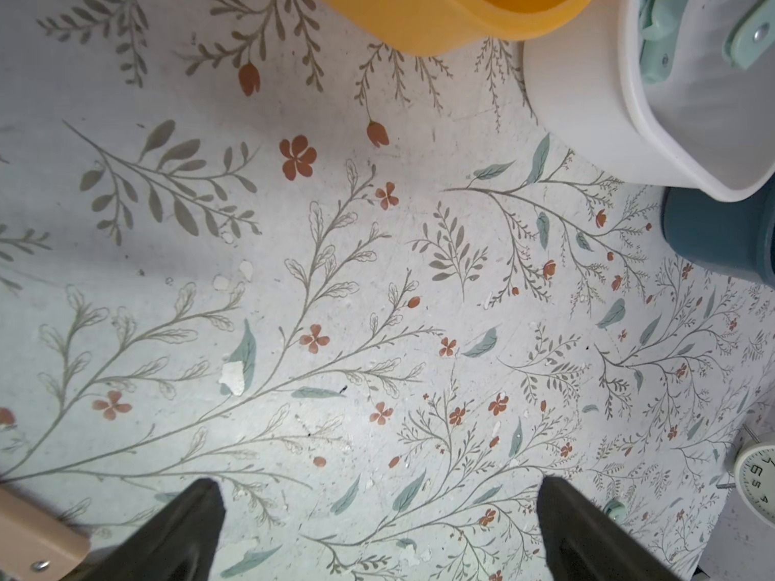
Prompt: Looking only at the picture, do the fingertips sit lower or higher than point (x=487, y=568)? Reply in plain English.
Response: The fingertips are higher in the picture.

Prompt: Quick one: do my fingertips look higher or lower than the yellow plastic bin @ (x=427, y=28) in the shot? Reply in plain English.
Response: In the shot, the fingertips appear lower than the yellow plastic bin @ (x=427, y=28).

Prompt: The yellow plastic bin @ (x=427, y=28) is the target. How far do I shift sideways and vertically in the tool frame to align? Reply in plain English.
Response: It's 0.014 m right and 0.114 m up in the gripper's frame.

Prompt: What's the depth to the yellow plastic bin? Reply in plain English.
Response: Estimated at 0.120 m.

